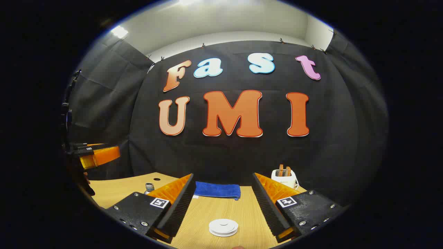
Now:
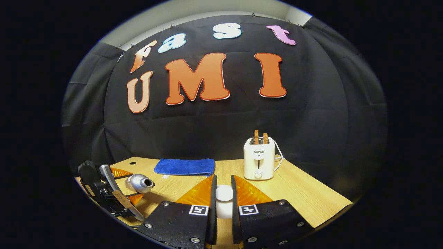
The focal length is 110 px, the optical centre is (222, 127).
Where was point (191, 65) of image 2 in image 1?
[229, 99]
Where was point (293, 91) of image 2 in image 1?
[314, 127]
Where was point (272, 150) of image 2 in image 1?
[293, 181]
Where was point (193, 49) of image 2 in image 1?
[230, 81]
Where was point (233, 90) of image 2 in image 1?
[265, 128]
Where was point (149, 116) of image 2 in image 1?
[182, 140]
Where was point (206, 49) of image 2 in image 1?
[242, 84]
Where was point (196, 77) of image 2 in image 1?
[234, 113]
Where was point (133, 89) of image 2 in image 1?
[167, 110]
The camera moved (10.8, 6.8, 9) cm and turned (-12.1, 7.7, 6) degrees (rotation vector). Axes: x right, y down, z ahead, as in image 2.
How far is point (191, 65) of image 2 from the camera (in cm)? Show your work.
In image 1: (229, 99)
Lens distortion: too large to triangulate
Depth: about 52.1 cm
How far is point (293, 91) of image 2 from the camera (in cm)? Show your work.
In image 1: (314, 127)
Lens distortion: too large to triangulate
Depth: about 48.8 cm
